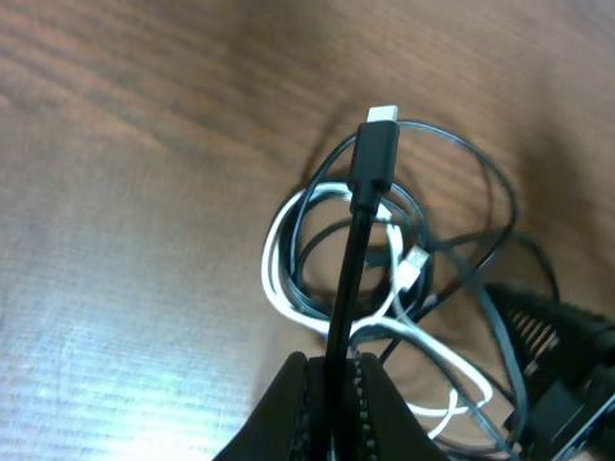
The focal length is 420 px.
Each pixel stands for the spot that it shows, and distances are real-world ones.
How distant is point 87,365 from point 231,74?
0.582 feet

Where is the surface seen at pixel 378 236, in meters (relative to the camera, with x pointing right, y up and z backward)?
(0.048, -0.004, -0.275)

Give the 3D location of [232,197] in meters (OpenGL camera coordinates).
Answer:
(-0.043, 0.019, -0.246)

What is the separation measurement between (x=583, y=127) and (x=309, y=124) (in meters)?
0.244

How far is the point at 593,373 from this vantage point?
0.192 meters

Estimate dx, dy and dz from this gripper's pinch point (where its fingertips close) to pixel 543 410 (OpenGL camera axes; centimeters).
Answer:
(11.3, -5.6, -10.4)

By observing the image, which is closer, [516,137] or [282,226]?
[282,226]

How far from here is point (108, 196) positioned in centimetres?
22.6

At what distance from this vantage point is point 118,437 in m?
0.231

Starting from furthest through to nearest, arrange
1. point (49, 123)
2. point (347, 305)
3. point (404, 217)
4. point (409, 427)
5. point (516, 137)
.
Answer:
1. point (516, 137)
2. point (404, 217)
3. point (49, 123)
4. point (347, 305)
5. point (409, 427)

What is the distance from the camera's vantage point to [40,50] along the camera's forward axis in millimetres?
214

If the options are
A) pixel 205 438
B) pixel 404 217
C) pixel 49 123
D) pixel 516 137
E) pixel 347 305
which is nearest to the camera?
pixel 347 305

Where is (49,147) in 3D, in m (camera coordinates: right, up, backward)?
(-0.130, 0.042, -0.217)

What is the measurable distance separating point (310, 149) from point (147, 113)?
94mm

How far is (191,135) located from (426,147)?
0.155 meters

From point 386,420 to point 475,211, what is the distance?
26.7 centimetres

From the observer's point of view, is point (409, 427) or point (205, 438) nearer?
point (409, 427)

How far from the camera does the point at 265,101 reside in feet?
0.821

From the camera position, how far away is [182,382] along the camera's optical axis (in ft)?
0.788

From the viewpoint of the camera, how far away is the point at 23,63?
0.696 ft

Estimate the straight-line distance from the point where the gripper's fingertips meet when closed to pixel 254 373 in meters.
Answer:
0.170

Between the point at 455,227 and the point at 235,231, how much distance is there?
157 millimetres

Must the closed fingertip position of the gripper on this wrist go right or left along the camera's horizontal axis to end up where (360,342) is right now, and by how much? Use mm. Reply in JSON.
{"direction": "right", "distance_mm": 30}

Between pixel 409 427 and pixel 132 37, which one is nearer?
pixel 409 427

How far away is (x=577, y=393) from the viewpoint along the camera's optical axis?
193mm

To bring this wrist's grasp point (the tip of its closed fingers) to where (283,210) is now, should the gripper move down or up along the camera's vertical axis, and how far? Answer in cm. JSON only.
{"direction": "up", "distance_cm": 4.6}

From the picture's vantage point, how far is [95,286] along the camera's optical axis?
22.5cm
